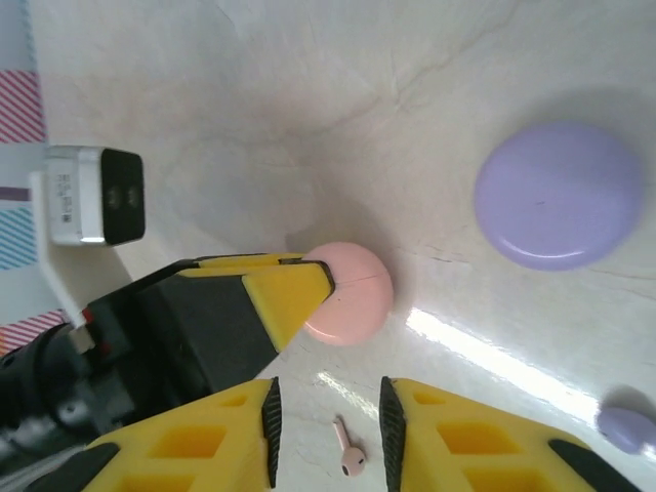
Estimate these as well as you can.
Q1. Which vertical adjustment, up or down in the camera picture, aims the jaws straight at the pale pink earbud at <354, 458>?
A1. Down

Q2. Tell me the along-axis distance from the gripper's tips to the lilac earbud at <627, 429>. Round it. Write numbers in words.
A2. Three centimetres

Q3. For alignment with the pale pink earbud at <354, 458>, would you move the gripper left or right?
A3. Right

